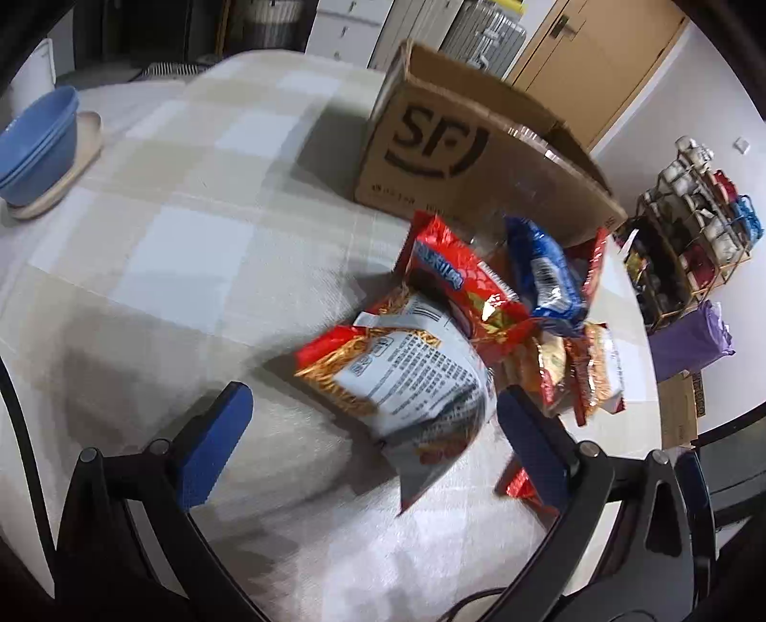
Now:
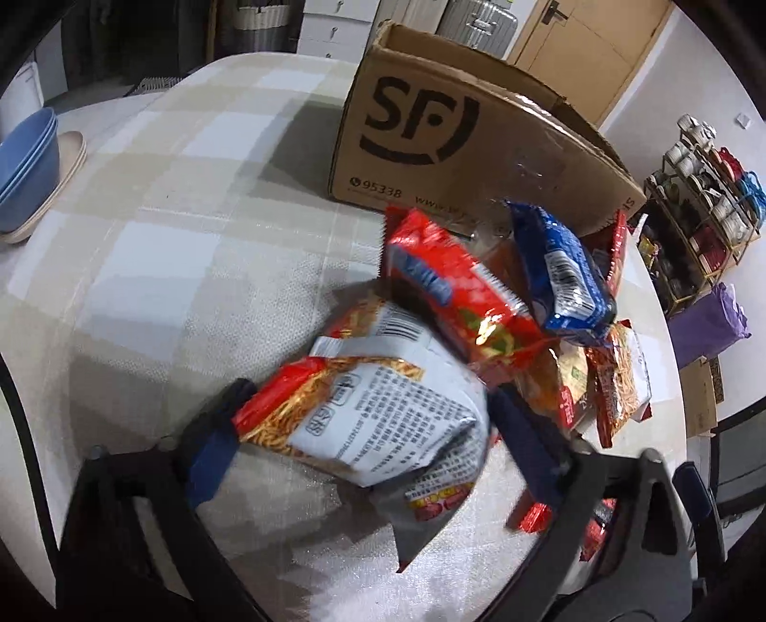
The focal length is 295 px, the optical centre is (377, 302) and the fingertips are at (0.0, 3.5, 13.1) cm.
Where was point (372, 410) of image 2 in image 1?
[400, 363]
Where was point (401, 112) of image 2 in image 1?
[424, 134]
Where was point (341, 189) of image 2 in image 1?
[364, 193]
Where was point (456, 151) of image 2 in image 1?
[465, 169]
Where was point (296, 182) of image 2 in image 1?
[321, 182]
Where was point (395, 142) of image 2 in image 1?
[415, 158]
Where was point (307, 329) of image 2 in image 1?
[333, 310]
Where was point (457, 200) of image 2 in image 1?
[461, 210]
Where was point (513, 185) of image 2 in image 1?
[510, 201]
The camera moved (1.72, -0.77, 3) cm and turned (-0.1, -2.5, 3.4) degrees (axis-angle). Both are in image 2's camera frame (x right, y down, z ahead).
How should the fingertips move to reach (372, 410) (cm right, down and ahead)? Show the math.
In image 1: (400, 363)
Lens distortion: small
Without the rotation = (400, 363) rotated by (0.1, 2.5, -3.4) degrees = (417, 361)
Parallax in y = 361 - 410 = -49 px
Pixels from centre = 361 - 302 = 59 px
Depth = (focal length * move down - pixels from centre * move ahead) / parallax = (295 * (-0.77) - 59 * 3) / (-49) = (-227.15 - 177) / (-49) = -404.15 / (-49) = 8.2 cm
Right of the camera: about -0.1 cm
Down from the camera: about 3.2 cm
Offset = (right, down, depth) - fingertips = (-0.1, 3.2, 8.2) - (0.0, 3.5, 13.1) = (-0.1, -0.3, -4.9) cm
Would closing now pinch that exact spot? maybe
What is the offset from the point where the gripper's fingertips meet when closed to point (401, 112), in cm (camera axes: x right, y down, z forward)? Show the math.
In image 1: (424, 134)
Lens distortion: large, but it mostly cancels out here
Without the rotation = (424, 134) rotated by (0.1, 2.5, -3.4) degrees = (427, 129)
Parallax in x = 427 - 401 = 26 px
Pixels from centre = 427 - 377 = 50 px
Depth = (focal length * move right - pixels from centre * move ahead) / parallax = (295 * 1.72 - 50 * 3) / 26 = (507.4 - 150) / 26 = 357.4 / 26 = 13.7 cm
Right of the camera: about 1.3 cm
Down from the camera: about -10.4 cm
Offset = (right, down, depth) - fingertips = (1.3, -10.4, 13.7) - (0.0, 3.5, 13.1) = (1.3, -13.9, 0.6) cm
Would closing now pinch that exact spot? no
